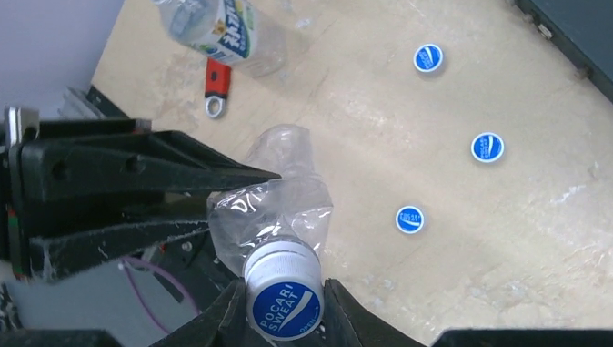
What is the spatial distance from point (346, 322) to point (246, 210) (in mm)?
98

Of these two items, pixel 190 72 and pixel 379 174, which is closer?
pixel 379 174

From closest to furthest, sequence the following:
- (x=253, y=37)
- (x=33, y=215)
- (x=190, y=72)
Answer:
(x=33, y=215)
(x=253, y=37)
(x=190, y=72)

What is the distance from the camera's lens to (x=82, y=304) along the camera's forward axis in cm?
65.1

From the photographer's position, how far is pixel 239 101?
536 millimetres

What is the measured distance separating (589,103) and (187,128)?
0.477 meters

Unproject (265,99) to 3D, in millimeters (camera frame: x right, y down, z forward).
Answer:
(-54, -95, 518)

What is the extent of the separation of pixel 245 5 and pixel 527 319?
1.400ft

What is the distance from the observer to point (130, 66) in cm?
63.2

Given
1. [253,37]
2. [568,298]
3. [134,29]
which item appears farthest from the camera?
[134,29]

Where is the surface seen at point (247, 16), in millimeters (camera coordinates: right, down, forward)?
(-63, -167, 427)

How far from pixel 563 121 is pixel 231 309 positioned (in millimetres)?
382

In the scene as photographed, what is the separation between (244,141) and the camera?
530 millimetres

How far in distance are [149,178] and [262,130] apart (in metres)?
0.336

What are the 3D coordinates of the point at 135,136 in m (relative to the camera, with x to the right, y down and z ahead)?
(-0.092, -0.020, 0.210)

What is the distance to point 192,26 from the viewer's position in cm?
37.9

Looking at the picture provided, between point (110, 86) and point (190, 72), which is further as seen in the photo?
point (110, 86)

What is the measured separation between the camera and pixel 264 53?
466mm

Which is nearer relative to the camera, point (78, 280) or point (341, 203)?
point (341, 203)

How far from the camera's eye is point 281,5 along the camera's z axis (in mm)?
513

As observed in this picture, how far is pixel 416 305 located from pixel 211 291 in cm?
27.4

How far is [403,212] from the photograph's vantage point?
41.8 cm

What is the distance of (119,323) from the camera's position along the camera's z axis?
60.9cm
